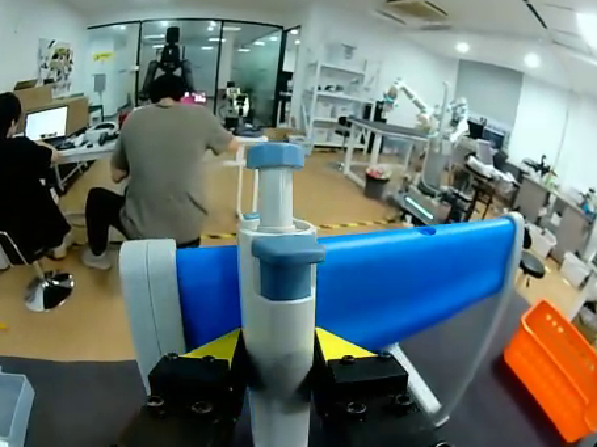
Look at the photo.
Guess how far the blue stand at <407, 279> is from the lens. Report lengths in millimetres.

140 millimetres

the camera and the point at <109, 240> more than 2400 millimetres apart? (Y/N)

N

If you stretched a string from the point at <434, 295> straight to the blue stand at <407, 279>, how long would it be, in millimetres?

33 millimetres

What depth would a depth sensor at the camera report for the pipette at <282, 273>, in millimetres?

75 millimetres

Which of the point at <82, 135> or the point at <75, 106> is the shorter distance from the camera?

The point at <82, 135>

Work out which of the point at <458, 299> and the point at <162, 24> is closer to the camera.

The point at <458, 299>

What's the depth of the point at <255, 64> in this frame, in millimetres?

4996 millimetres

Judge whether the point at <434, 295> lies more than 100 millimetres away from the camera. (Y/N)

Y

